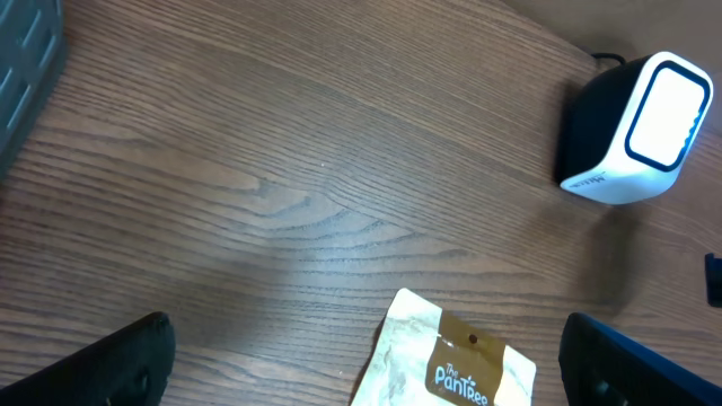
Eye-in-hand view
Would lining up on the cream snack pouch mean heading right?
Yes
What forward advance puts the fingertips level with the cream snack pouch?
Roughly 130 mm
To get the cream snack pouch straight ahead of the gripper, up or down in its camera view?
Down
